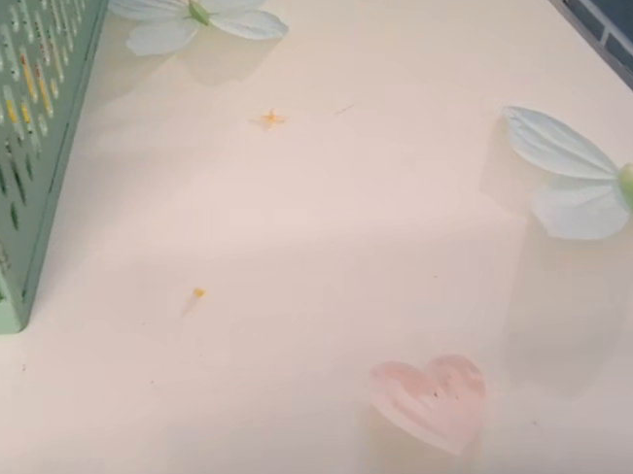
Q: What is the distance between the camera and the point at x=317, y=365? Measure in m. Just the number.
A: 0.221
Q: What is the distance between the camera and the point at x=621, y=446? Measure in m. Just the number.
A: 0.212
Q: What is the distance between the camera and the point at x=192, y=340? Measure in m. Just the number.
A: 0.223
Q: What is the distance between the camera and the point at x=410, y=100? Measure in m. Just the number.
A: 0.327
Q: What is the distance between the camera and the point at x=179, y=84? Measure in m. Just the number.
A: 0.325
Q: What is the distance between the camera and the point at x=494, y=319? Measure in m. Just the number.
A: 0.240
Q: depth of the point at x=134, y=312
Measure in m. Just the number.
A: 0.228
